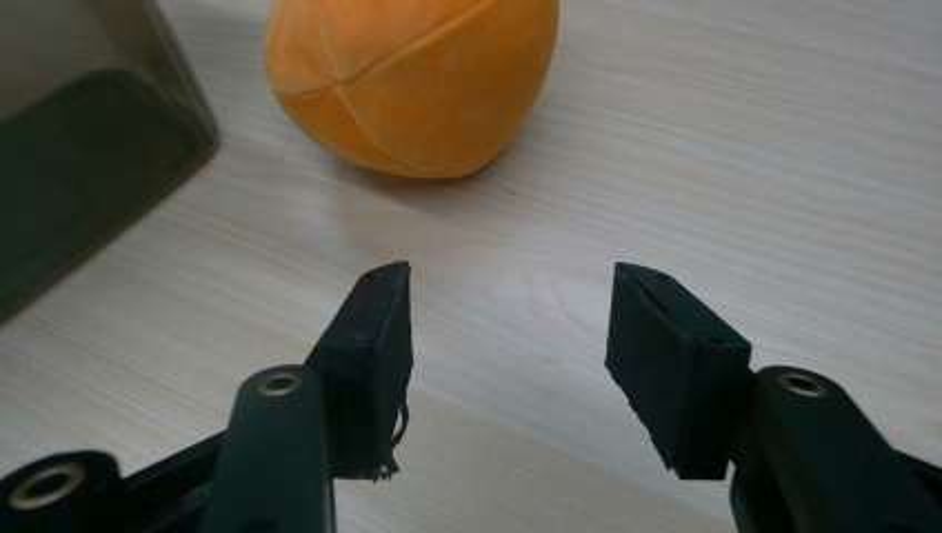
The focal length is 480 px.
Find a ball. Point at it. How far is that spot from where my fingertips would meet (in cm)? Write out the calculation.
Where the fingertips would meet: at (507, 303), depth ≈ 11.2 cm
Ball: at (416, 76), depth ≈ 17.5 cm
Ahead = object depth − fingertip depth = 17.5 − 11.2 = 6.3 cm
Right of the fingertips ≈ -2.8 cm
Down from the fingertips ≈ -7.8 cm
Straight-line distance = √(ahead² + right² + down²) = √(6.3² + (-2.8)² + (-7.8)²) = 10.4 cm
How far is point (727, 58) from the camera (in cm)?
29.9
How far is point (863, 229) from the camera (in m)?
0.235
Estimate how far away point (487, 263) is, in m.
0.228
